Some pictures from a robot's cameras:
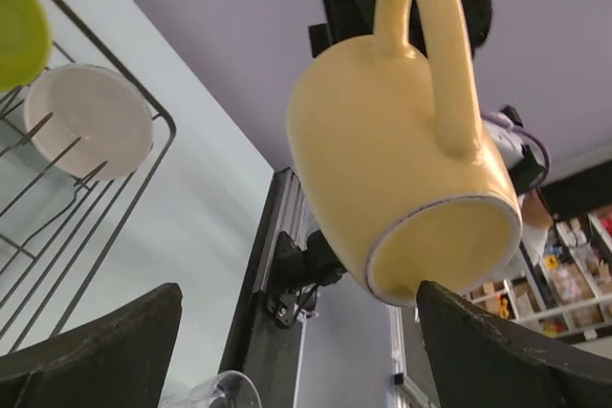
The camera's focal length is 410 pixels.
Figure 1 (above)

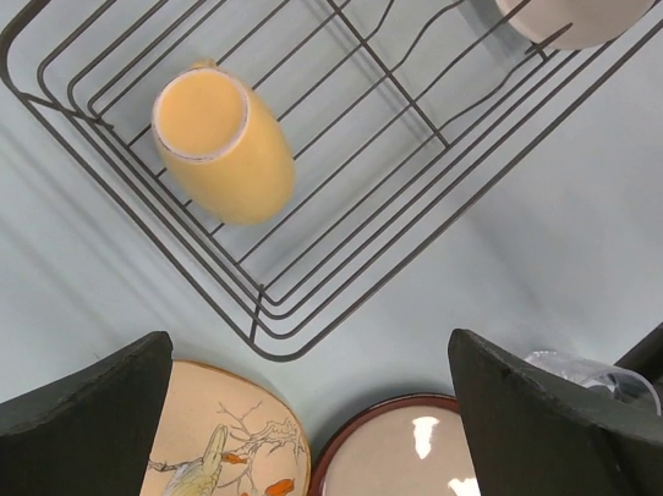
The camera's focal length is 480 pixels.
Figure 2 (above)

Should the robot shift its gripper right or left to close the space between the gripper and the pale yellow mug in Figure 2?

left

